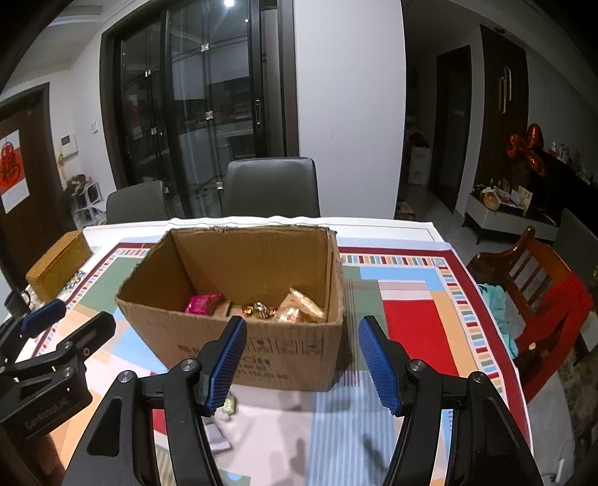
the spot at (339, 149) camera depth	118 cm
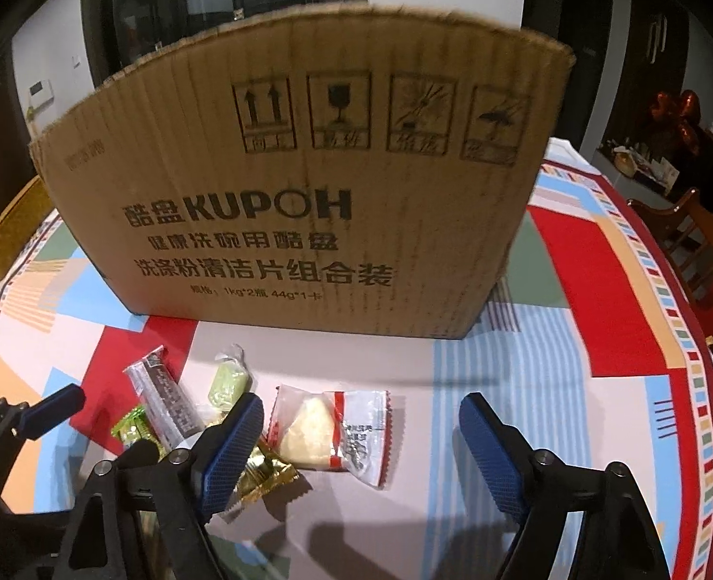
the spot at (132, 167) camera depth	8 cm
